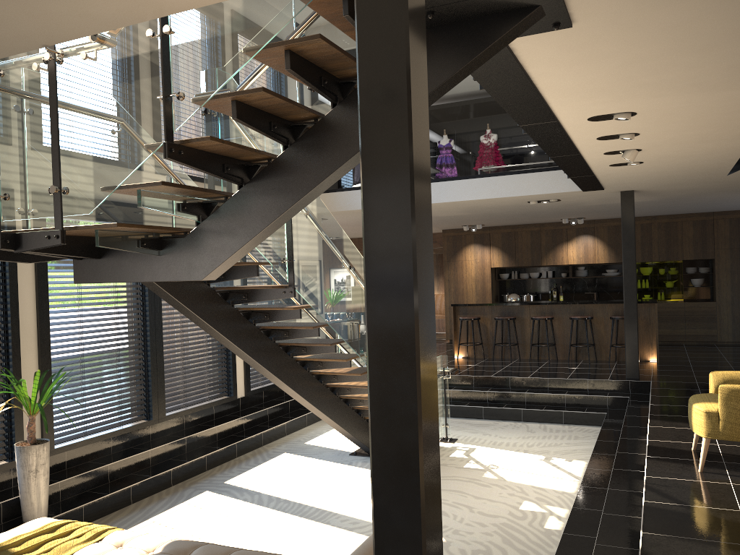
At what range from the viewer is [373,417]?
2.02 metres

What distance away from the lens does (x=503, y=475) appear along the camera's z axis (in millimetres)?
6685

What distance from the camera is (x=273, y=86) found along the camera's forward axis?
4.00 m

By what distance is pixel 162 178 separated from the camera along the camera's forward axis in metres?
5.22

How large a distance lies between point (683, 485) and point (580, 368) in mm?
5943

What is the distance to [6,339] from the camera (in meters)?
5.73

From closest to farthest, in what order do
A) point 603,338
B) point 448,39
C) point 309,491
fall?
point 448,39 < point 309,491 < point 603,338

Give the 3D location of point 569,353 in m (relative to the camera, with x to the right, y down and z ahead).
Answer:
(3.44, 1.15, 11.07)

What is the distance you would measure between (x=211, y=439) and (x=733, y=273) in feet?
35.3

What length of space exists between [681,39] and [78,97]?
3002mm

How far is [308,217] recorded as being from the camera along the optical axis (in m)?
5.21

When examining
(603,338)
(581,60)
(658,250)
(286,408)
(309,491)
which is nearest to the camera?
(581,60)

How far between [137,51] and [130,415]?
498cm

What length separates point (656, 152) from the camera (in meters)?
6.24

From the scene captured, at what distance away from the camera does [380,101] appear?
6.51ft

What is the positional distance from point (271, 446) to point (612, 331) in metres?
6.08

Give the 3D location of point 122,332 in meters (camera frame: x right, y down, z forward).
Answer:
(-2.68, 0.50, 6.94)

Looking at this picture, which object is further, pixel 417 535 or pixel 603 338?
pixel 603 338

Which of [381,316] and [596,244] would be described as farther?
[596,244]

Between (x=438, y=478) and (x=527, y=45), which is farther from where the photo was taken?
(x=527, y=45)

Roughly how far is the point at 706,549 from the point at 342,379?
140 inches

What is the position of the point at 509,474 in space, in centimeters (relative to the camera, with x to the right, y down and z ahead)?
(146, 198, 673)

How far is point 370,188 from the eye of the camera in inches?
78.9
